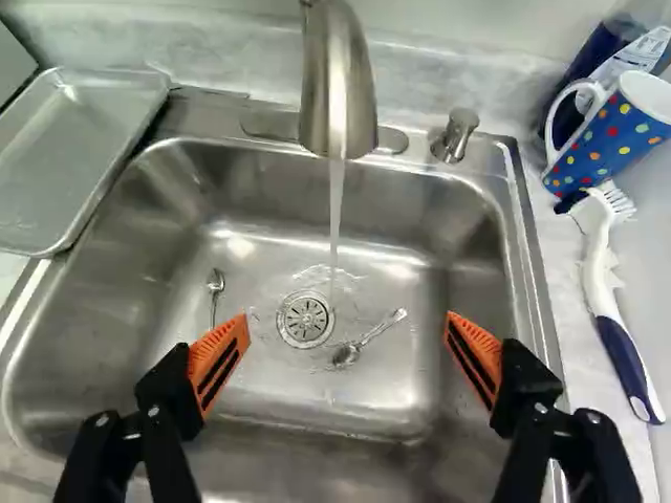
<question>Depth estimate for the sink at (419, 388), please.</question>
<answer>43.4 centimetres</answer>
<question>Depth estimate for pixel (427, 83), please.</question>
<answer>37.7 centimetres</answer>
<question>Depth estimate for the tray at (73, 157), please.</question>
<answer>33.6 centimetres</answer>
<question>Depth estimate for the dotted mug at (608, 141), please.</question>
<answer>27.4 centimetres</answer>
